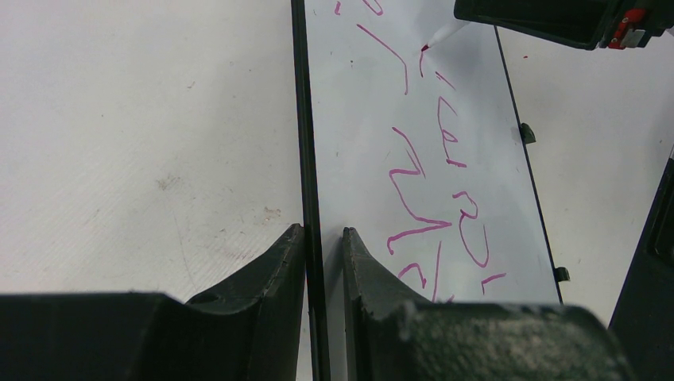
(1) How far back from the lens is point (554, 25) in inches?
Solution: 7.2 inches.
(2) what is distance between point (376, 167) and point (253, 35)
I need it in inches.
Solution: 11.0 inches.
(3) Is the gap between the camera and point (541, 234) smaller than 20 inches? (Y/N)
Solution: Y.
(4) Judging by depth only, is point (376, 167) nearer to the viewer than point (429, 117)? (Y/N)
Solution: Y.
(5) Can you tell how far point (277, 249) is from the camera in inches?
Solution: 4.4 inches.
